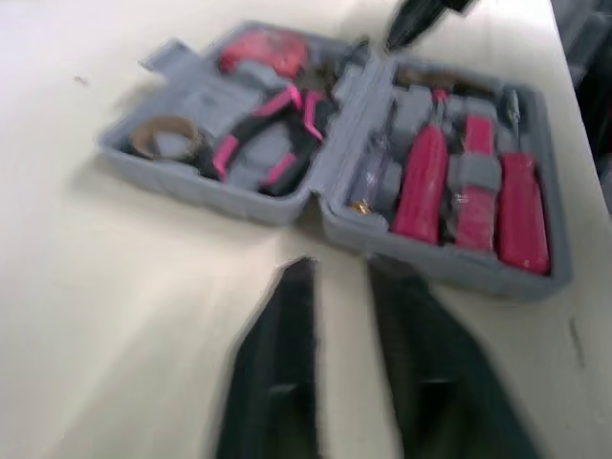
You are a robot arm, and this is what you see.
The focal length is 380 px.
the spot at pixel 546,140 z-depth (cm)	23.8
the spot at pixel 244,174 or the spot at pixel 298,299 farther away	spot at pixel 244,174
direct distance the spot at pixel 200,90–the spot at pixel 244,174 (cm)	9.9
sensor-to-spot at pixel 298,320 distance (cm)	6.9
